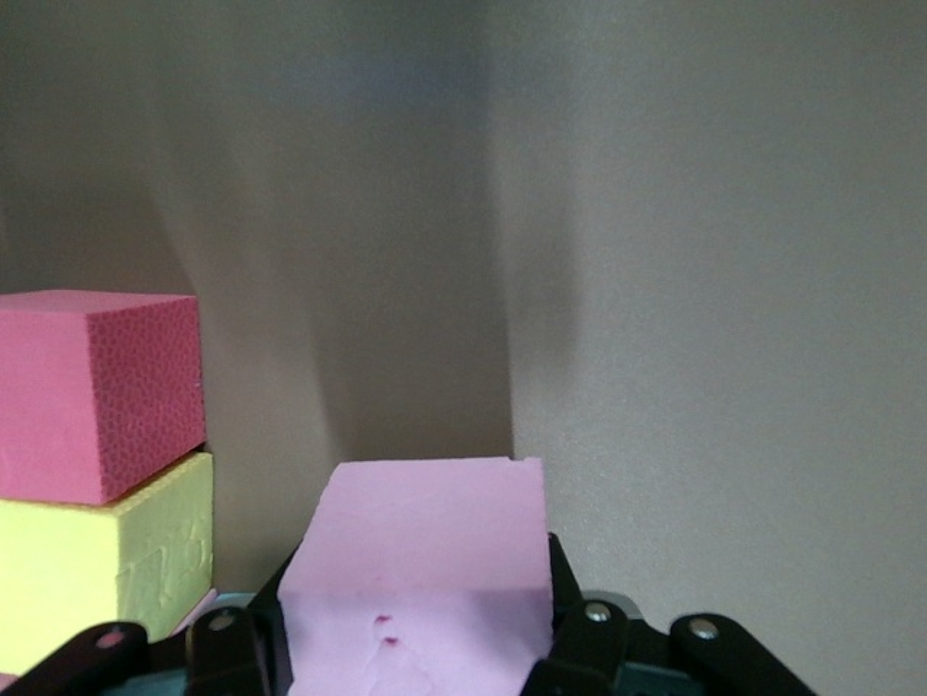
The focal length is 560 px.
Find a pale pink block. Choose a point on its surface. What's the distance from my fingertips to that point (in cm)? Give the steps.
Where the fingertips would meet: pixel (430, 554), depth ≈ 16.4 cm
Pale pink block: pixel (413, 593), depth ≈ 11.5 cm
Forward = object depth − fingertip depth = 11.5 − 16.4 = -4.9 cm
Right of the fingertips ≈ 0.0 cm
Down from the fingertips ≈ -0.9 cm
Straight-line distance = √(forward² + right² + down²) = √((-4.9)² + 0.0² + (-0.9)²) = 5.0 cm
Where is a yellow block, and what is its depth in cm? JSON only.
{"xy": [131, 558], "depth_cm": 18.2}
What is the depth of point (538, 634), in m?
0.116
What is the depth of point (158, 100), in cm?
20.9
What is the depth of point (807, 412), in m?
0.211
